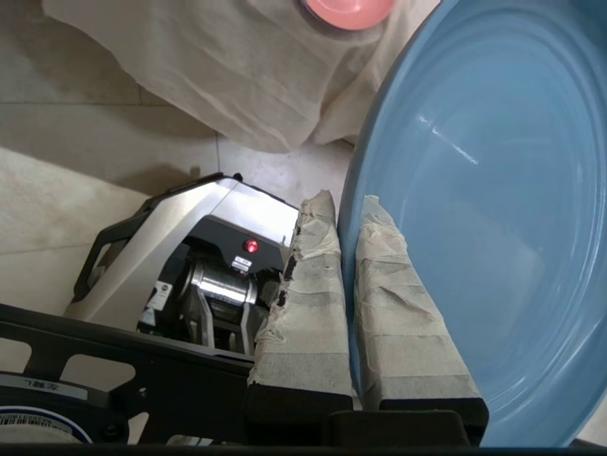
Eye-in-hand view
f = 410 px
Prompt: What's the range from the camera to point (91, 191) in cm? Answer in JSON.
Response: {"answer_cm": 96.1}

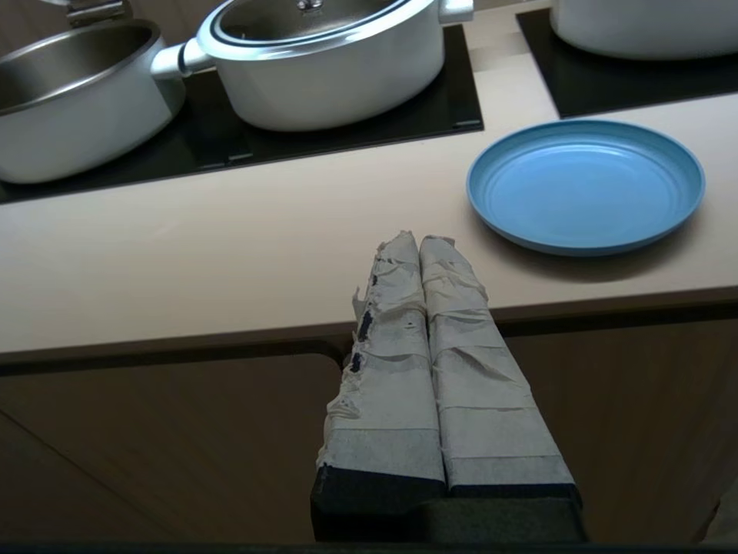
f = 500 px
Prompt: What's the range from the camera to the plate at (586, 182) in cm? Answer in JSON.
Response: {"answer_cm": 46.6}

